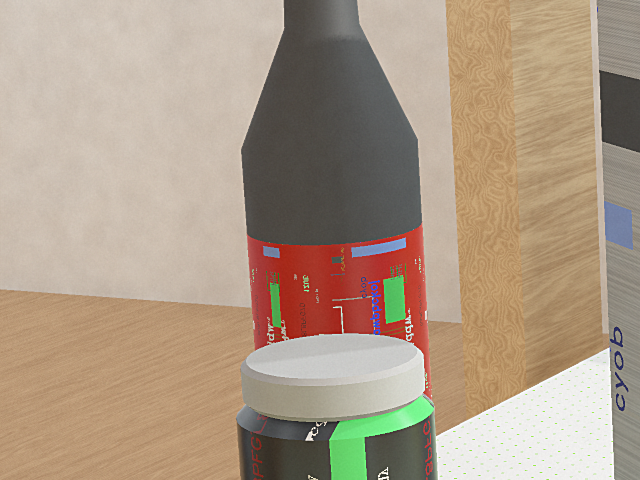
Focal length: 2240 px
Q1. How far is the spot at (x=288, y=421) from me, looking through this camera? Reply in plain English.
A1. It's roughly 0.75 metres from the lens.

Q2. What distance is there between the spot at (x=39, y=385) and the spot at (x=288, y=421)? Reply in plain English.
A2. My estimate is 3.46 metres.

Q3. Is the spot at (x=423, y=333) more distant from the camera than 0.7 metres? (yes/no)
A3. Yes

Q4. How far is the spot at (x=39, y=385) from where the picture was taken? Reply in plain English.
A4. 4.17 metres, roughly.

